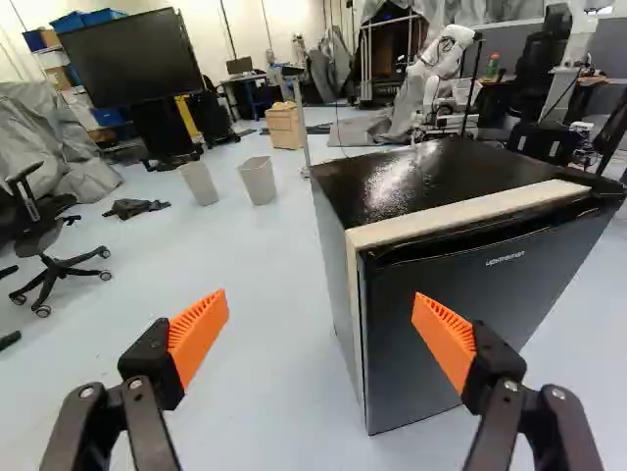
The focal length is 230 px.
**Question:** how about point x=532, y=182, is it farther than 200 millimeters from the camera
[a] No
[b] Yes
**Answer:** b

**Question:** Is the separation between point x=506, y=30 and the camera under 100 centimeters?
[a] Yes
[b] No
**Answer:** b

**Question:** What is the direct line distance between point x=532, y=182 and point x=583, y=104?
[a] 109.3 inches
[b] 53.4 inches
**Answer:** a

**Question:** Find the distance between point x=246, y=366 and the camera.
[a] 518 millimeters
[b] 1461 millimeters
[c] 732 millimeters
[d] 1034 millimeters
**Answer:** d

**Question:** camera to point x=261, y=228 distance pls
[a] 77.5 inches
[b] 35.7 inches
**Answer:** a

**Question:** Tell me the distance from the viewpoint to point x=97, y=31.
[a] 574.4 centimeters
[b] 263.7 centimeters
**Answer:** b

